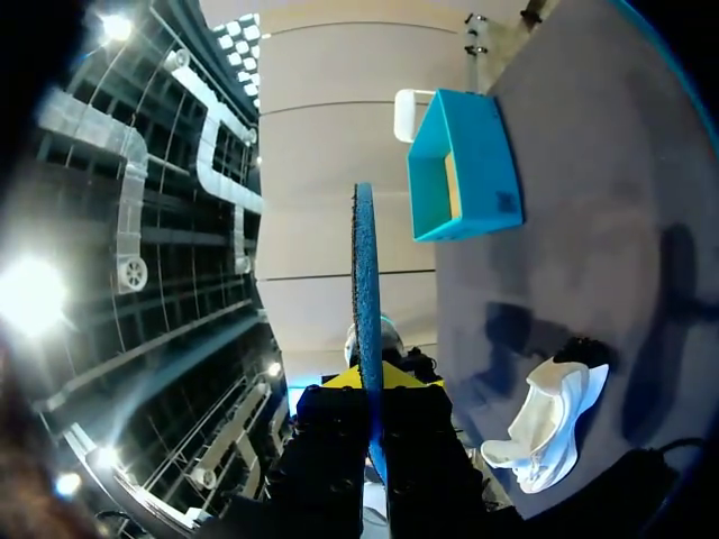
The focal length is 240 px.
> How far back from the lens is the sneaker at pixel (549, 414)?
about 0.24m
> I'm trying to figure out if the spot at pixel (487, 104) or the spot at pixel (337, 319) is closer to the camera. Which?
the spot at pixel (487, 104)
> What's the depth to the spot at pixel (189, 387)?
about 3.24m
